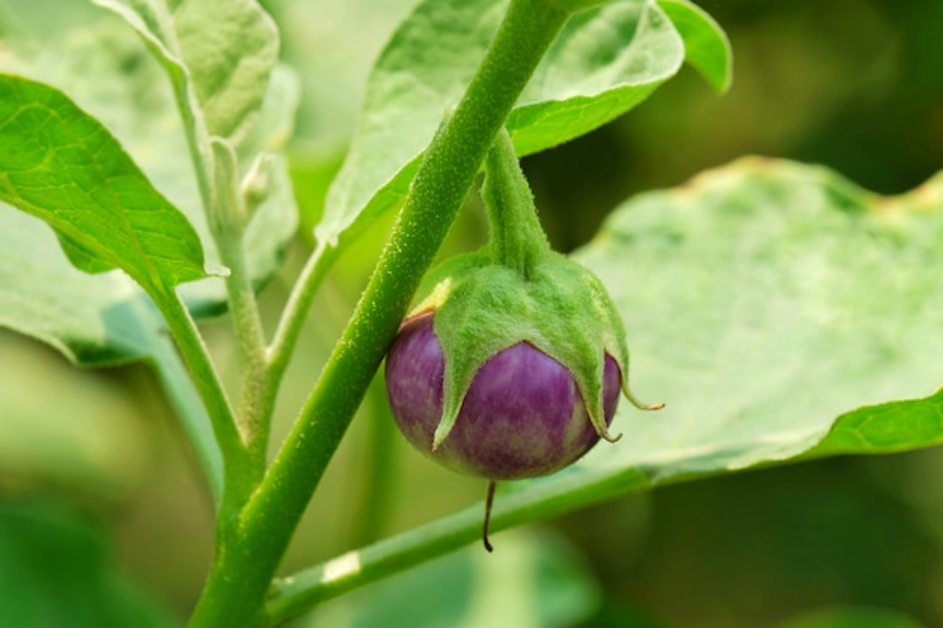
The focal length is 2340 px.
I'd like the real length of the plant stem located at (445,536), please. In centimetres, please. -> I'd say 7.2 centimeters.
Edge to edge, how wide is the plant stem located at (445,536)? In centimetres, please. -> 0.6 centimeters or so.
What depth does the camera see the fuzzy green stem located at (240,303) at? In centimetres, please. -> 42.0 centimeters or so.
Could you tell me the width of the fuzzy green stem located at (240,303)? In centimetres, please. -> Maybe 0.4 centimeters.
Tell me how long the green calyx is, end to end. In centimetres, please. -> Estimated 5.0 centimeters.
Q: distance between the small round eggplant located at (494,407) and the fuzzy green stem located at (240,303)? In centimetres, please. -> About 6.6 centimeters.
